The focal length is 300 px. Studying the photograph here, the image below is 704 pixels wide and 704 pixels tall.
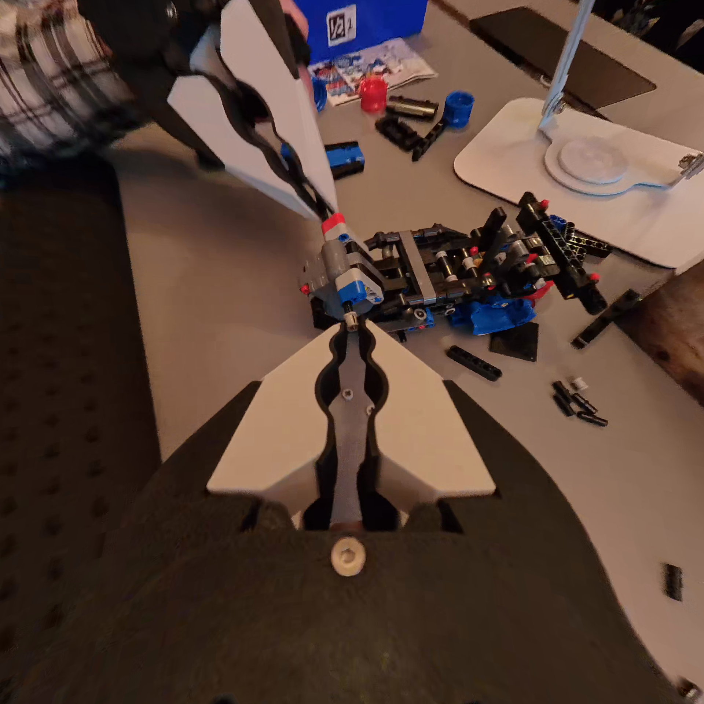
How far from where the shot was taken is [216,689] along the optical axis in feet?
0.121

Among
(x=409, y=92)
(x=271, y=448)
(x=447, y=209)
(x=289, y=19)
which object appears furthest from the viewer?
(x=409, y=92)

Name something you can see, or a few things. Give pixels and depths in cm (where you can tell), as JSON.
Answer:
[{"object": "small pale bush", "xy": [351, 319]}, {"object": "pale grey worktop", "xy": [228, 285], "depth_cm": 25.4}, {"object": "black holed beam", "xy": [474, 362], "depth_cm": 21.4}]

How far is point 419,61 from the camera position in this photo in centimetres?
39.1

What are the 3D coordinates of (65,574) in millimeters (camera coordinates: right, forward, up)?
(-150, 155, -116)

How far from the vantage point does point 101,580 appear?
5.0cm

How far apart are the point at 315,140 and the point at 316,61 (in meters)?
0.356

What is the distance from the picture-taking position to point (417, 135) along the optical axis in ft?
1.042

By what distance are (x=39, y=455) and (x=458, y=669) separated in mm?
248

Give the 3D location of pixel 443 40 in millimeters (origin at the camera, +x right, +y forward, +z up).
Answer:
(127, 413, 436)

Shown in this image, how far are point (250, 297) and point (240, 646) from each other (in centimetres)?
23.6

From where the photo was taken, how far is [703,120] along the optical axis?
0.320 meters

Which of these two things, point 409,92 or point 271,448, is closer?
point 271,448

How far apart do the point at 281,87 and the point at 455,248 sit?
0.133 m

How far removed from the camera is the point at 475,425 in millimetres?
79

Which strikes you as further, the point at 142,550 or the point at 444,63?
the point at 444,63

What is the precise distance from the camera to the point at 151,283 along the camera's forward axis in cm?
25.7

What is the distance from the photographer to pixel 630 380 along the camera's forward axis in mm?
207
